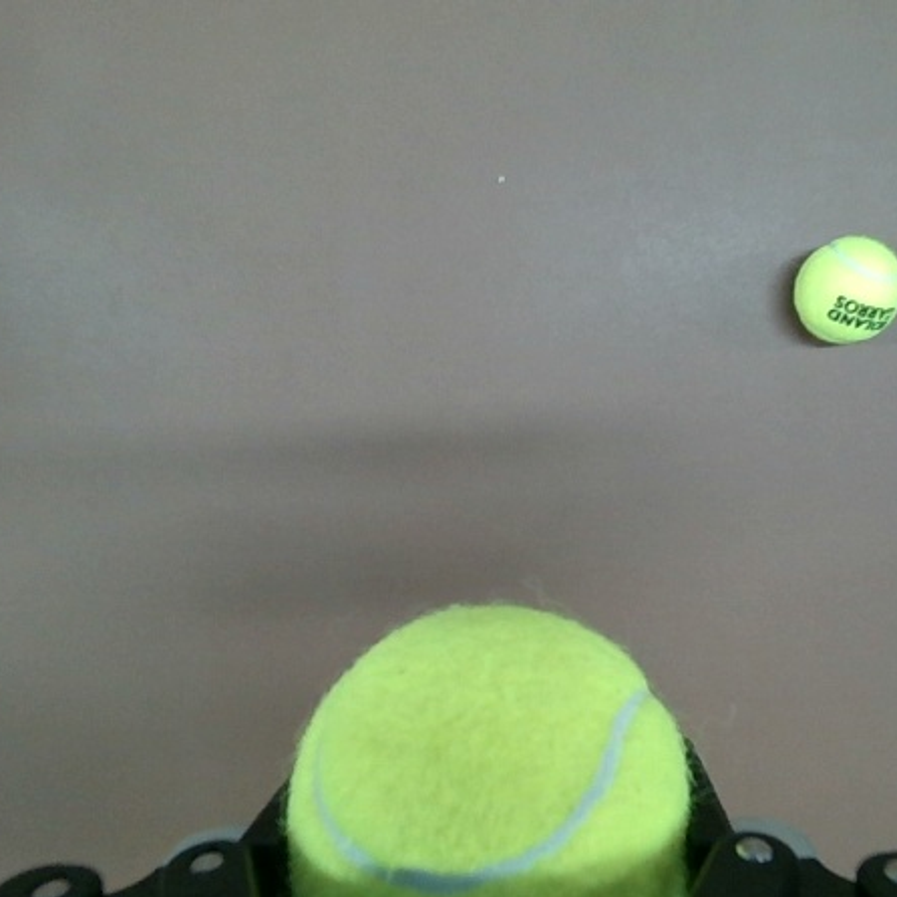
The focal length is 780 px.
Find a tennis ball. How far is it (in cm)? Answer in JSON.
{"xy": [489, 803], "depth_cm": 10.5}
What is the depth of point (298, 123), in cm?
53.4
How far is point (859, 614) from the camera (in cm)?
58.6
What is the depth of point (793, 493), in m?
0.571
